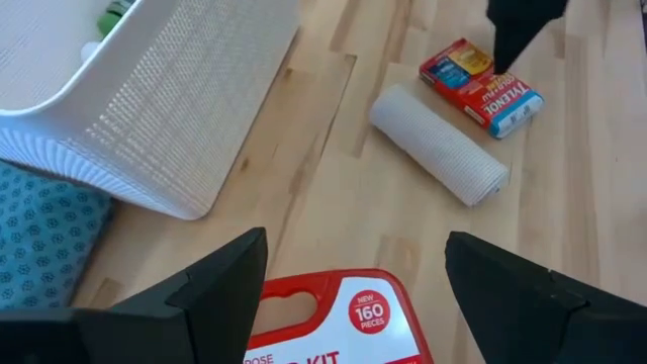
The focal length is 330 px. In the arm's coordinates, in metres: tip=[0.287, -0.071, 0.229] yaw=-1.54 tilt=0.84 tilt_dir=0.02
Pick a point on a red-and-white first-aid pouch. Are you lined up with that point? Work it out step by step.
Red-and-white first-aid pouch: at (362, 329)
Going straight down, the gripper lands at: (337, 308)
Error right in the picture ≈ 0.018 m
Error up in the picture ≈ -0.015 m
Picture right, in the arm's axes = (cos(yaw), sin(yaw)) = (cos(-1.54), sin(-1.54)) = (0.031, -1.000)
Picture up, in the arm's axes = (-sin(yaw), cos(yaw)) = (1.000, 0.031)
Move = error right × picture right + error up × picture up = 0.018 × (0.031, -1.000) + (-0.015) × (1.000, 0.031) = (-0.014, -0.018) m
New position = tip + move = (0.287, -0.071) + (-0.014, -0.018) = (0.273, -0.089) m
Length of the move = √((-0.014)² + (-0.018)²) = 0.023 m
Lined up (within 0.02 m)? 0.023 ≥ 0.02, so no
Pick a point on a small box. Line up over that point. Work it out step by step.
Small box: at (495, 97)
Going straight down, the gripper lands at: (337, 308)
Error right in the picture ≈ 0.194 m
Error up in the picture ≈ 0.240 m
Picture right, in the arm's axes = (cos(yaw), sin(yaw)) = (cos(-1.54), sin(-1.54)) = (0.031, -1.000)
Picture up, in the arm's axes = (-sin(yaw), cos(yaw)) = (1.000, 0.031)
Move = error right × picture right + error up × picture up = 0.194 × (0.031, -1.000) + 0.240 × (1.000, 0.031) = (0.246, -0.187) m
New position = tip + move = (0.287, -0.071) + (0.246, -0.187) = (0.533, -0.258) m
Length of the move = √(0.246² + (-0.187)²) = 0.309 m
Lined up before the move (within 0.02 m)? 0.309 ≥ 0.02, so no
